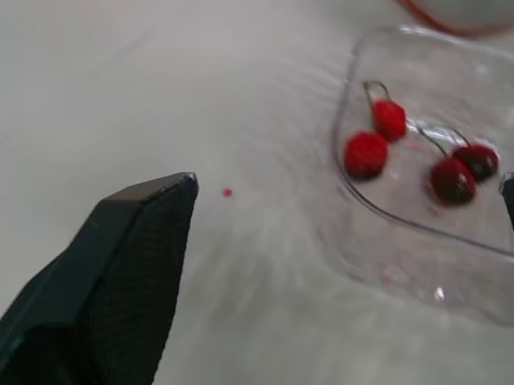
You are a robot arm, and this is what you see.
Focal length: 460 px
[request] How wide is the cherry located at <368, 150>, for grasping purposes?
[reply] 0.028 m
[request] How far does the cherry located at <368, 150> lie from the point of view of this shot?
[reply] 0.289 m
